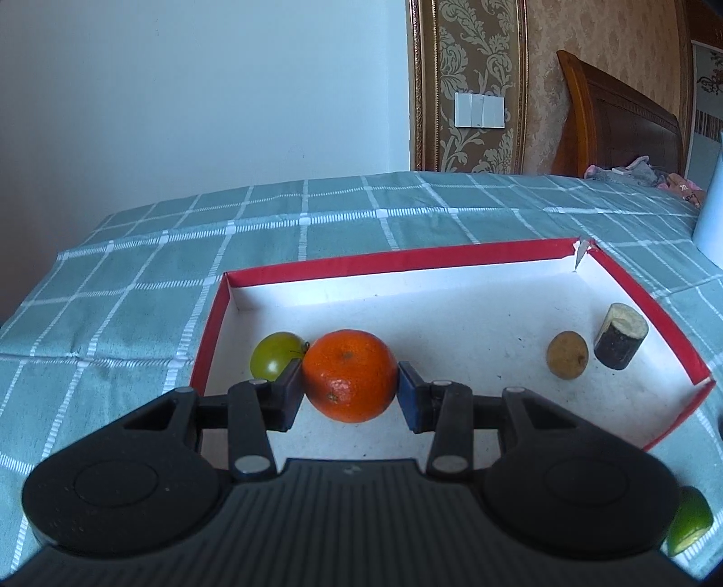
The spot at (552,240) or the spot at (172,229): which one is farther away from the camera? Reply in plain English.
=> the spot at (172,229)
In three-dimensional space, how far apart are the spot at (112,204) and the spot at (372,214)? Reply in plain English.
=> About 61.5 centimeters.
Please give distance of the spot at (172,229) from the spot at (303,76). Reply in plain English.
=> approx 47.7 centimeters
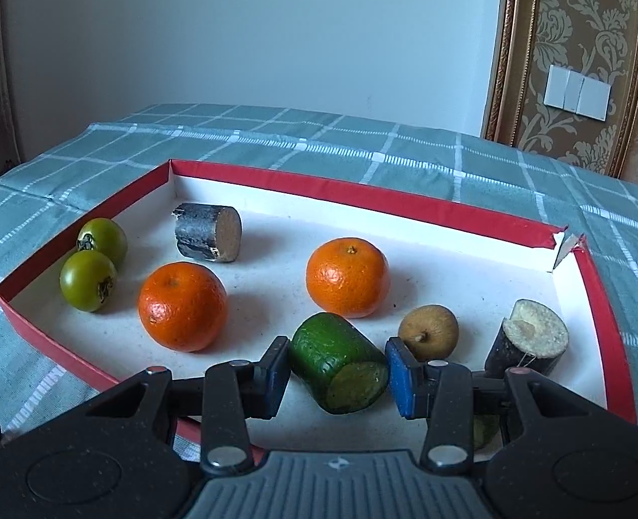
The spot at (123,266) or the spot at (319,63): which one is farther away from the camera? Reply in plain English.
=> the spot at (319,63)
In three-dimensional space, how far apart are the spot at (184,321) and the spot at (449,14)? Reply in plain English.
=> About 78.0 centimeters.
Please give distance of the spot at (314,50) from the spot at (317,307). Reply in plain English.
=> approx 67.7 centimeters
